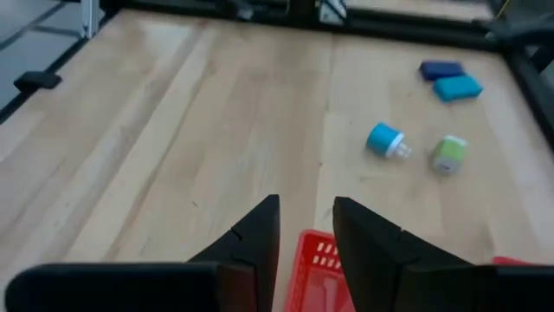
After flipping this image so left swaps with right, is the block at pixel x=454, y=87 on the right or left? Left.
Which side edge, left or right, could the light blue cylinder at pixel x=383, y=134 reach with the shorter sideways trip? Right.
